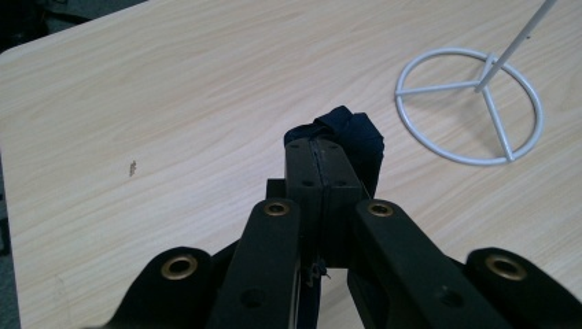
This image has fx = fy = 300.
Not the pixel distance, the real one: how far is the dark navy cloth at pixel (353, 137) from the spot at (427, 273)? (Unit: cm) Roughly is fine.
10
The spot at (63, 278) — depth? (Unit: cm) Roughly is fine.
24
what is distance of the dark navy cloth at pixel (353, 137) to the camera
(Unit: cm) Roughly is fine.
15
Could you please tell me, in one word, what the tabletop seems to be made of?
Wood
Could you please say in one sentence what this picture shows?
A black gripper holds a bunched piece of dark cloth over a pale table, with a white round wire base and upright rod standing at the upper right.
How far off is the spot at (132, 41) from whoever took this picture? (Unit: cm) Roughly is fine.
34
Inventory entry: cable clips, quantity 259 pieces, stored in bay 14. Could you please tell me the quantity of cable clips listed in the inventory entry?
259 pieces
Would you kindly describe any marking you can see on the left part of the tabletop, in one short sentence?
There is a small, dark brownish mark on the pale surface.
